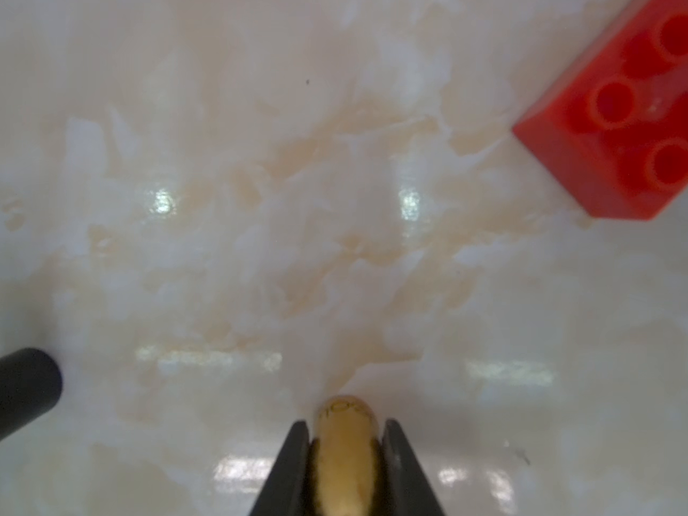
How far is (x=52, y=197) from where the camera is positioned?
0.106m

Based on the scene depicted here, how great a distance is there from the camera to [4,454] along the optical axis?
0.116 meters

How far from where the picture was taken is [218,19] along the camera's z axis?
96 mm

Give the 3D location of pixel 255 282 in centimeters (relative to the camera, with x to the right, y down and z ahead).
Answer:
(-2.6, 0.6, 10.4)

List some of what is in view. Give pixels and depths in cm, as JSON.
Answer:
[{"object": "red brick", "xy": [648, 101], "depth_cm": 7.5}, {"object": "gold cap", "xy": [346, 488], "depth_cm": 7.7}]

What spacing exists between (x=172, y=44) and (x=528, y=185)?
0.104 m

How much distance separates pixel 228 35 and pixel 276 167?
0.036 meters

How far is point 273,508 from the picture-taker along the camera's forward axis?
6.9 cm

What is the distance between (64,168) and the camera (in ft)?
0.343

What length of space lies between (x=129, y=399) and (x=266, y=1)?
11.5 cm

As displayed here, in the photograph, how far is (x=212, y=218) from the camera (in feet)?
0.337

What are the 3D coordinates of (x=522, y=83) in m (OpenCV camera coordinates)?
(0.047, -0.043, 0.093)

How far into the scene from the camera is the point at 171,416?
111 mm

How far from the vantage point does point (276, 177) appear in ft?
0.328
